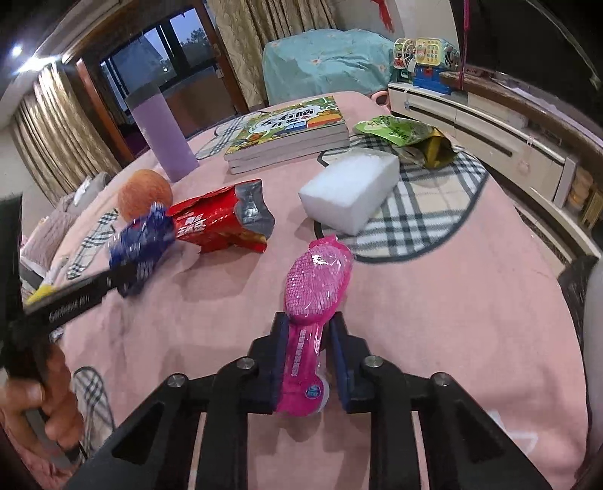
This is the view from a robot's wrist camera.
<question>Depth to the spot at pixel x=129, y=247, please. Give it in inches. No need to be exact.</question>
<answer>around 7 in</answer>
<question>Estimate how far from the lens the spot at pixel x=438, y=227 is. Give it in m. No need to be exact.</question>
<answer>around 0.15 m</answer>
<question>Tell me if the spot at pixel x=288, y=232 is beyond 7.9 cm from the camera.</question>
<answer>yes</answer>
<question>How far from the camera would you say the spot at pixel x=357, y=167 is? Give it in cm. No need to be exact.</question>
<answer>around 16 cm</answer>
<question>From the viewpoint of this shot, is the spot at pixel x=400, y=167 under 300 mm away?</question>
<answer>yes</answer>
